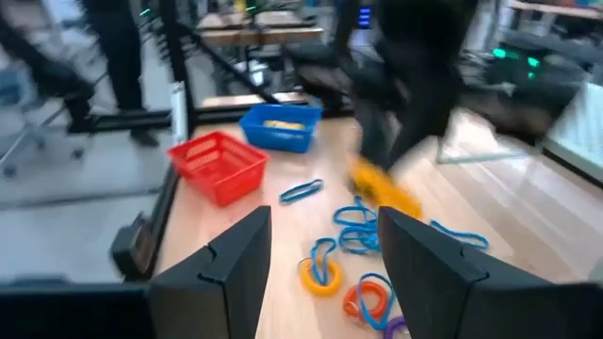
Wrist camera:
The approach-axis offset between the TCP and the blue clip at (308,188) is 390 mm.
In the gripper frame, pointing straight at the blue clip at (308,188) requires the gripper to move down.
